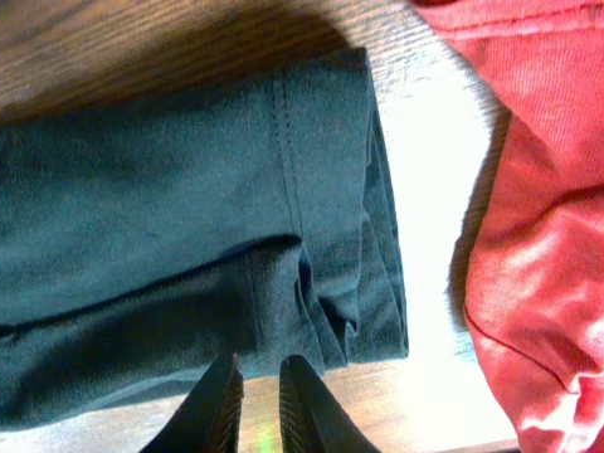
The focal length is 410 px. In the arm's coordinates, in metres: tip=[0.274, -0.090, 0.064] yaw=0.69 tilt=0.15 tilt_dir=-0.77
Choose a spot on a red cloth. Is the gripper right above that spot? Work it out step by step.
Red cloth: pixel (566, 278)
Going straight down, the gripper lands at: (257, 228)
Offset right in the picture: about 0.107 m
Offset up in the picture: about -0.010 m
Picture right, in the arm's axes = (cos(yaw), sin(yaw)) = (cos(0.69), sin(0.69)) = (0.771, 0.637)
Picture up, in the arm's axes = (-sin(yaw), cos(yaw)) = (-0.637, 0.771)
Move = offset right * picture right + offset up * picture up = 0.107 * (0.771, 0.637) + (-0.010) * (-0.637, 0.771) = (0.089, 0.060) m
Goal = tip + move = (0.274, -0.090) + (0.089, 0.060) = (0.363, -0.030) m
Distance to move = sqrt(0.089^2 + 0.060^2) = 0.107 m
Lined up (within 0.02 m)? 0.107 >= 0.02, so no
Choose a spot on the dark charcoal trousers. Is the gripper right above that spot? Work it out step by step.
Dark charcoal trousers: pixel (102, 246)
Going straight down, the gripper lands at: (257, 228)
Offset right in the picture: about -0.056 m
Offset up in the picture: about -0.006 m
Picture right, in the arm's axes = (cos(yaw), sin(yaw)) = (cos(0.69), sin(0.69)) = (0.771, 0.637)
Picture up, in the arm's axes = (-sin(yaw), cos(yaw)) = (-0.637, 0.771)
Move = offset right * picture right + offset up * picture up = -0.056 * (0.771, 0.637) + (-0.006) * (-0.637, 0.771) = (-0.039, -0.040) m
Goal = tip + move = (0.274, -0.090) + (-0.039, -0.040) = (0.235, -0.130) m
Distance to move = sqrt((-0.039)^2 + (-0.040)^2) = 0.056 m
Lined up (within 0.02 m)? 0.056 >= 0.02, so no
